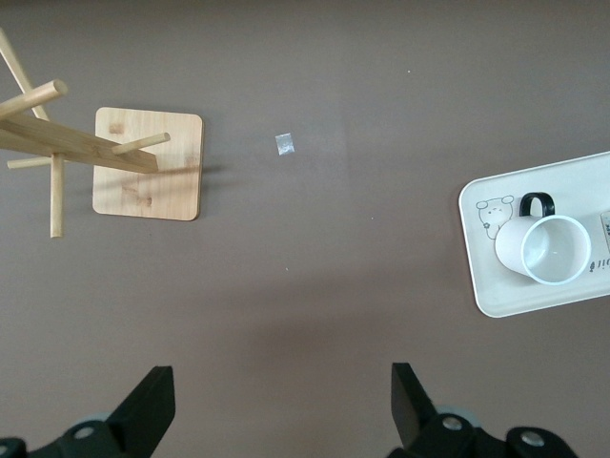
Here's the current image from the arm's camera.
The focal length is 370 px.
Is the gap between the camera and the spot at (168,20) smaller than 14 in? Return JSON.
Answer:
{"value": false}
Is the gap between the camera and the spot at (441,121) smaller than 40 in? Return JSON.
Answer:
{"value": true}
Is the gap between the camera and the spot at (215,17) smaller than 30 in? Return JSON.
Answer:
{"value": true}
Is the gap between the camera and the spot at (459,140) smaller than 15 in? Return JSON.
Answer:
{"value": false}
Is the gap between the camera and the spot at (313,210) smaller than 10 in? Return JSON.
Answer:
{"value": false}
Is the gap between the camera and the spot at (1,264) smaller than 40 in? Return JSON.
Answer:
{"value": true}
